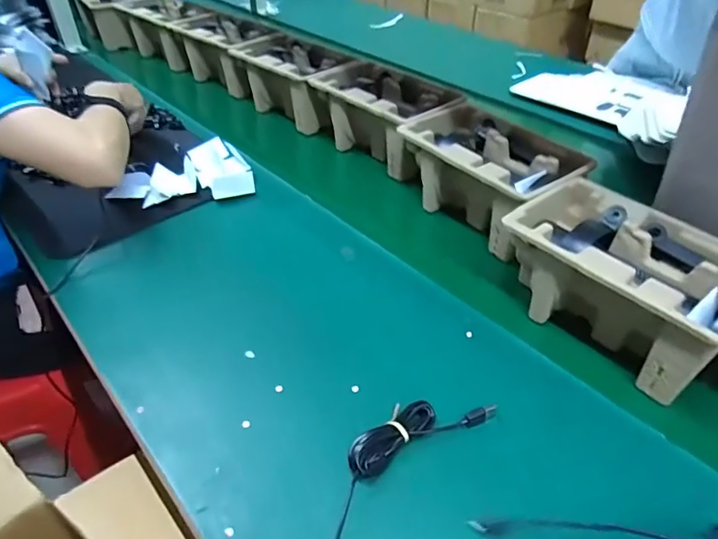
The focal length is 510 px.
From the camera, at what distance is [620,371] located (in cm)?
50.7

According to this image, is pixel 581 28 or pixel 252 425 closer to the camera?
pixel 252 425

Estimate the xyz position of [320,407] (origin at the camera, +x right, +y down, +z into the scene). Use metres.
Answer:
(-0.036, 0.129, 0.474)

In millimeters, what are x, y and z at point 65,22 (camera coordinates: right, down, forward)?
(-718, -606, 1242)

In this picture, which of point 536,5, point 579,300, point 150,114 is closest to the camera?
point 579,300

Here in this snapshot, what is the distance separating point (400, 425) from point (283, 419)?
0.108 m

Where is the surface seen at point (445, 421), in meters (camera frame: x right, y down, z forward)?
(0.077, 0.136, 0.453)

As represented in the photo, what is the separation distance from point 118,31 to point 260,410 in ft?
3.831

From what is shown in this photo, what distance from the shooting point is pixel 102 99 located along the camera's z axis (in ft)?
2.293

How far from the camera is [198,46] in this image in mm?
1039

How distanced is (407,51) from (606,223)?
960mm

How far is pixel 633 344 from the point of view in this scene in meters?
0.508

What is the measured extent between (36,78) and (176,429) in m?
0.672

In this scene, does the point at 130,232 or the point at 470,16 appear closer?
the point at 130,232

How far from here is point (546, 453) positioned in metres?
0.429

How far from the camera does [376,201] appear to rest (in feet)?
2.784

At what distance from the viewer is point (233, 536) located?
0.383 m

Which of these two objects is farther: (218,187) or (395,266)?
(218,187)

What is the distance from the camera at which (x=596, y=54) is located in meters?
2.092

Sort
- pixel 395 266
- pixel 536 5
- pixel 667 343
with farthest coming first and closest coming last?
pixel 536 5 > pixel 395 266 > pixel 667 343

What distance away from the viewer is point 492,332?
0.542 m

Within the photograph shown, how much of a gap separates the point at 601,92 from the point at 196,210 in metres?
0.833

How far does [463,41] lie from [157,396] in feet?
4.084
